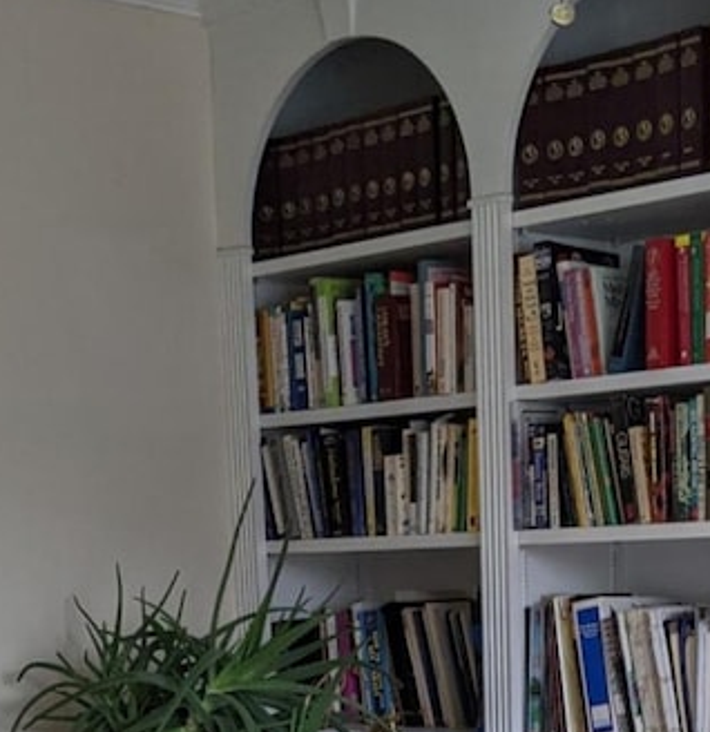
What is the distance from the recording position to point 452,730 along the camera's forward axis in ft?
11.4

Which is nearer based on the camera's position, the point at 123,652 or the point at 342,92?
the point at 123,652

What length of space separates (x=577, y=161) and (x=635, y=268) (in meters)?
0.25

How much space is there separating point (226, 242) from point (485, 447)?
0.97m

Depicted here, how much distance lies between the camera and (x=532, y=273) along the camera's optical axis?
332 centimetres

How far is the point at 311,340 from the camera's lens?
382 cm

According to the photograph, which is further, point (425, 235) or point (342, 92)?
point (342, 92)

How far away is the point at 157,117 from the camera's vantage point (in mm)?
3943

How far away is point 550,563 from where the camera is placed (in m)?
3.38

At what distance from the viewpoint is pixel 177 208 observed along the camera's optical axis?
3.96m

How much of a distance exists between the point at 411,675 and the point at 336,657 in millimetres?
218

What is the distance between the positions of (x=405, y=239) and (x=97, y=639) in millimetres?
1111

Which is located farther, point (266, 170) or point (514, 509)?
point (266, 170)

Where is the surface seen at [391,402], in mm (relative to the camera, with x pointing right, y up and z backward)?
(83, -83, -3597)

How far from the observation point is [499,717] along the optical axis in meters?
3.28

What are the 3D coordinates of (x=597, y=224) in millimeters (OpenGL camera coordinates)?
(512, 299, -3397)

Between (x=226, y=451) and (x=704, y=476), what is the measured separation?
4.42ft

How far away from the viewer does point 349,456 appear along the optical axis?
3.73m

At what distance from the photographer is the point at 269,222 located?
3966 millimetres

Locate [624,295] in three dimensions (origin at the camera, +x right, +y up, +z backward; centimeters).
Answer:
(56, 15, -334)

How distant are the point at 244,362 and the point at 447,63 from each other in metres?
0.91
